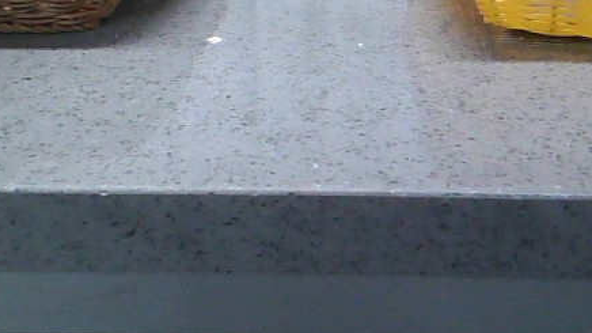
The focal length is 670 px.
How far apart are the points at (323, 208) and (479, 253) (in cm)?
6.4
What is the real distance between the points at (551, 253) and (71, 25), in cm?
30.0
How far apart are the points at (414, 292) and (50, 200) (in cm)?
15.6
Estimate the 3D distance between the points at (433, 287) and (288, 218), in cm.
8.1
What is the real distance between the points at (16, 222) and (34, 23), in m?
0.176
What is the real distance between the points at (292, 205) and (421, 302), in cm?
8.4
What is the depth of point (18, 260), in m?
0.266
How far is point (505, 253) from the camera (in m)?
0.259
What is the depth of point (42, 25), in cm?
39.9
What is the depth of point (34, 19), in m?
0.396
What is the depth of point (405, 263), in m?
0.262
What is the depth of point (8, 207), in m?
0.256
